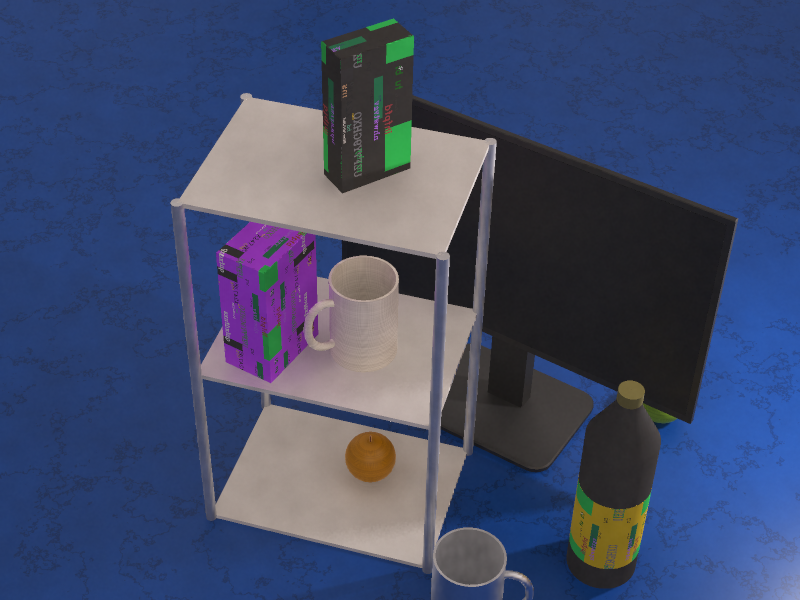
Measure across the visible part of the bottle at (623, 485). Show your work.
Actual span ≈ 8.5 cm
Endpoints: (578, 478), (650, 490)
Span in pixels = sqrt((650 - 578)^2 + (490 - 478)^2) = 73 px
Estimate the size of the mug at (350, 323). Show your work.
Actual span ≈ 13.2 cm
Endpoints: (350, 369), (352, 257)
Span in pixels = sqrt((352 - 350)^2 + (369 - 257)^2) = 112 px
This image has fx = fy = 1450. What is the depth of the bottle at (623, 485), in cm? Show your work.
Distance = focal length * actual span / span in pixels = 1450 * 8.5 / 73 = 168.8 cm
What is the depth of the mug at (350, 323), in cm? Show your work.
Distance = focal length * actual span / span in pixels = 1450 * 13.2 / 112 = 170.9 cm
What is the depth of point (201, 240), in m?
2.296
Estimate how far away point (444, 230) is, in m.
1.507
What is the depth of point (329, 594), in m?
1.796
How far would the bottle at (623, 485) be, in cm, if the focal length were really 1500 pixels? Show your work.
Distance = focal length * actual span / span in pixels = 1500 * 8.5 / 73 = 174.7 cm
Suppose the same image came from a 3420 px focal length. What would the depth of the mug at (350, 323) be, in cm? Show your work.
Distance = focal length * actual span / span in pixels = 3420 * 13.2 / 112 = 403.1 cm
